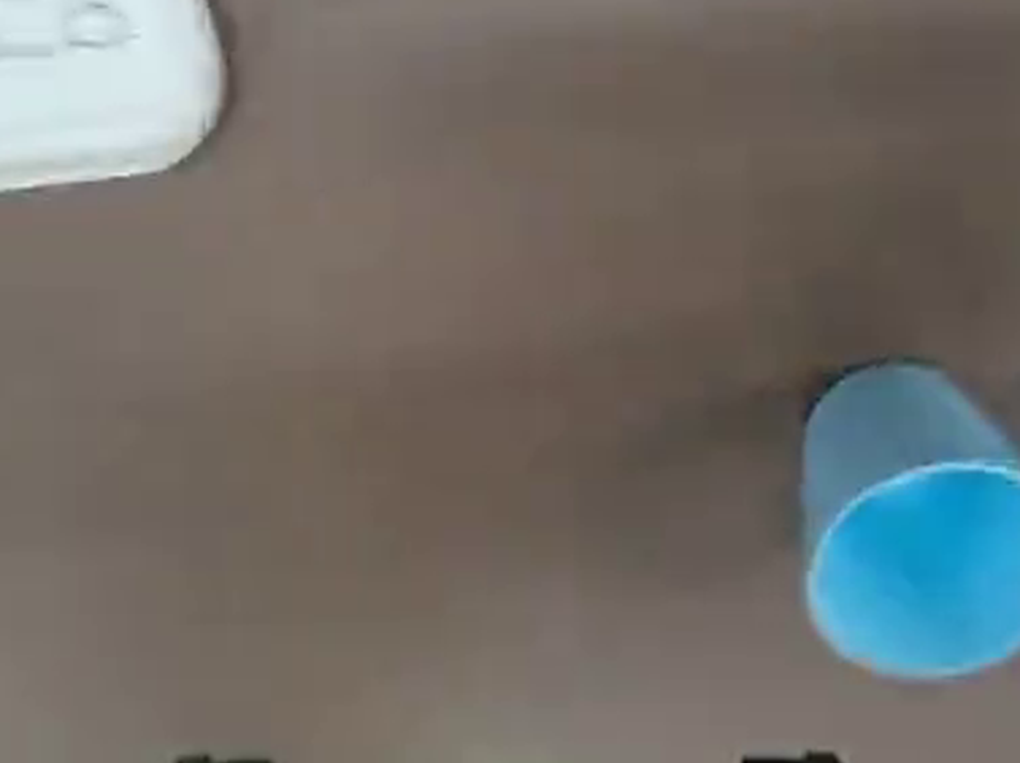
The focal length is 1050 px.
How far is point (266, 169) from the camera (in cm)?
33.0
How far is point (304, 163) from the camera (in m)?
0.328
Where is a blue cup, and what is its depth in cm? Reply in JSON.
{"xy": [929, 518], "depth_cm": 36.5}
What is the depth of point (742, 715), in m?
0.446
